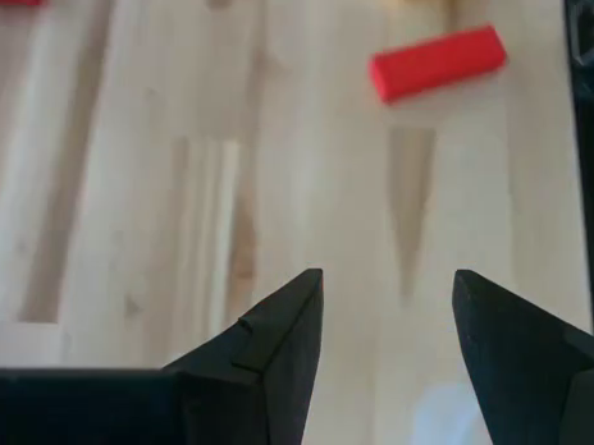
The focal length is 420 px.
(1) The red bar at <410, 69> is how far from the camera?
Options: 167 mm | 693 mm | 269 mm | 431 mm
Solution: 269 mm
(2) teleop here, will the red bar at <410, 69> fit between the pads at 51 mm open?
Options: No | Yes
Solution: Yes
(3) The red bar at <410, 69> — real length?
Options: 93 mm | 19 mm | 43 mm
Solution: 93 mm
